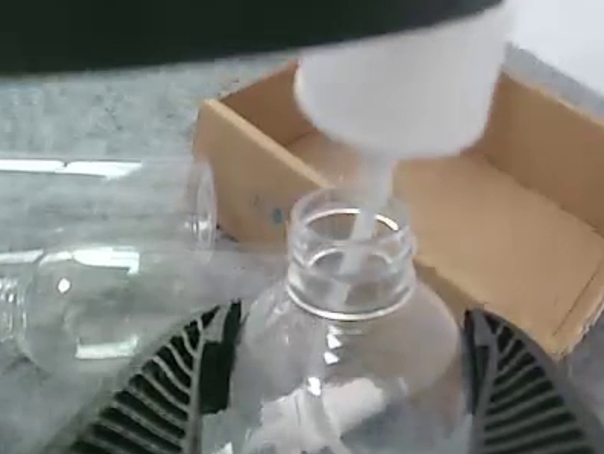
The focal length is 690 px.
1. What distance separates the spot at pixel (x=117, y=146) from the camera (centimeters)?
Close to 31.6 cm.
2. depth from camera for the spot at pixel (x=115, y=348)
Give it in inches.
About 9.6 in from the camera.
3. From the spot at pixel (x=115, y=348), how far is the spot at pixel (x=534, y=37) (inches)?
Around 14.8 in, point to point.
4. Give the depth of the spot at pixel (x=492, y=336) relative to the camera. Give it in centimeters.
11.6 cm, roughly.
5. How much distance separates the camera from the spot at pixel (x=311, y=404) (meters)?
Approximately 0.101 m.
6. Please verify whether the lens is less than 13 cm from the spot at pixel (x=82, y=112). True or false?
false
